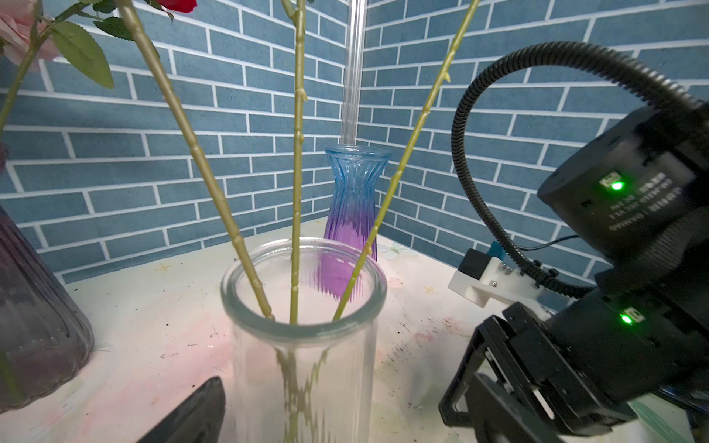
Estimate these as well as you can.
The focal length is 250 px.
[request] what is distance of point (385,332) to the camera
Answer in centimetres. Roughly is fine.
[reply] 35 cm
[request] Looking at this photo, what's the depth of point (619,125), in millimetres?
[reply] 139 mm
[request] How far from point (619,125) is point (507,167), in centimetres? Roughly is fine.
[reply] 40 cm
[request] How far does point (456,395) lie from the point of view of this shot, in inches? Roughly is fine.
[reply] 7 in
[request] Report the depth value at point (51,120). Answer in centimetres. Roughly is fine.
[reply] 35 cm
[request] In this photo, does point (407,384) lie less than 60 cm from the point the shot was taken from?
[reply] Yes
